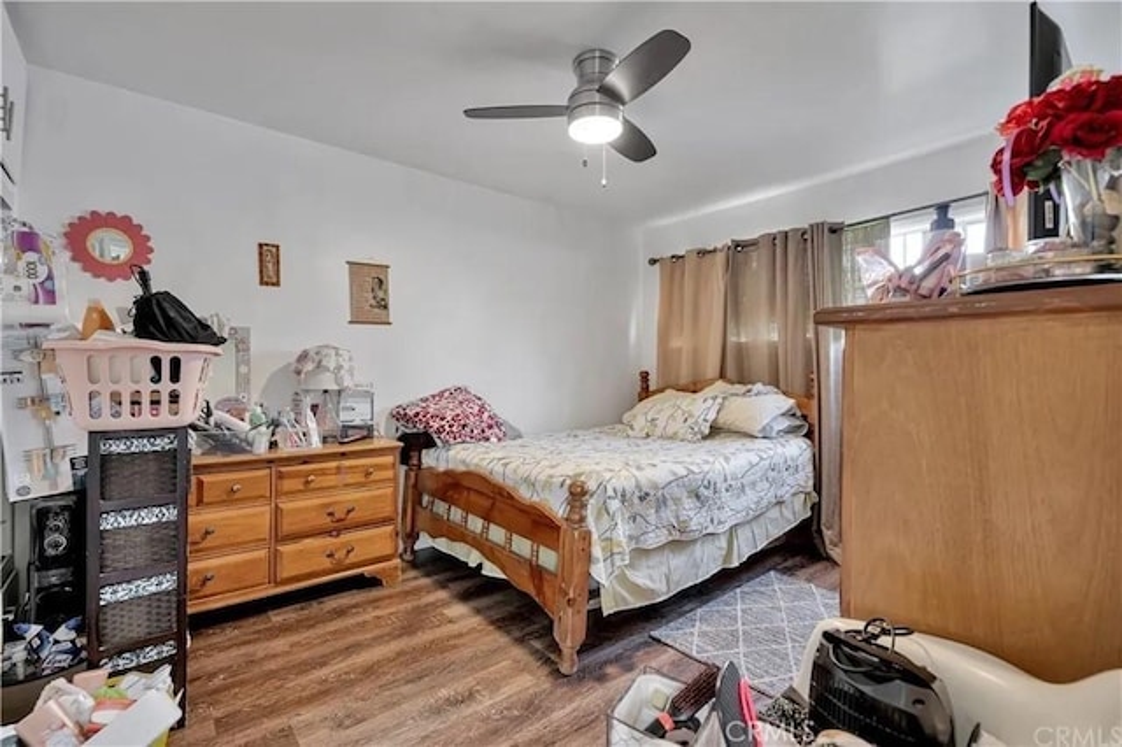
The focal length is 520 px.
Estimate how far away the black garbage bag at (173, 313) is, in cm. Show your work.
Endpoints: (133, 267), (222, 344)
Physical span ≈ 37.6 cm
Span in the image = √((222 − 133)² + (344 − 267)²) = 118 px
Distance from the camera = focal length × physical span / span in the image = 520 × 37.6 / 118 = 165.7 cm
